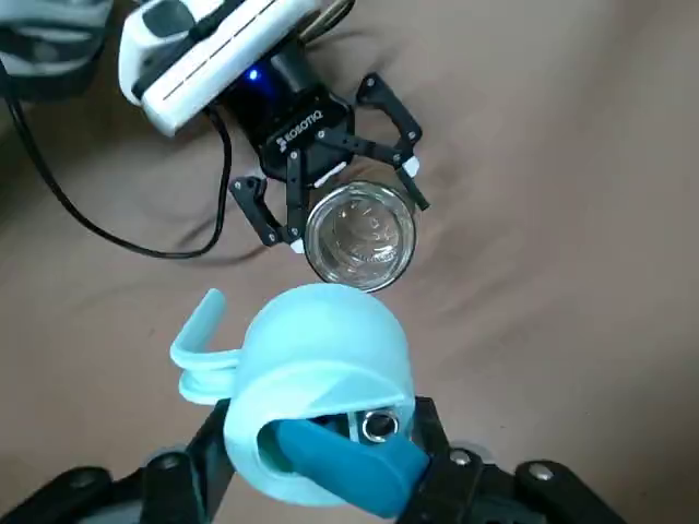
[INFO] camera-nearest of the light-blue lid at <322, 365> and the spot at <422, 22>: The light-blue lid at <322, 365>.
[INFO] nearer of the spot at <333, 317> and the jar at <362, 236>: The spot at <333, 317>.
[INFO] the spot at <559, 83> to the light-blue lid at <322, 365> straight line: 15 in.
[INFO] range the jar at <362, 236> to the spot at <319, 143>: 4 in.
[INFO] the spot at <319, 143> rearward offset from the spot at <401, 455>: 9 in.
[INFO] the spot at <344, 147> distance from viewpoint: 13 in.
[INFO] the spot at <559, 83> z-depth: 15 in.
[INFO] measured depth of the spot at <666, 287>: 15 in.
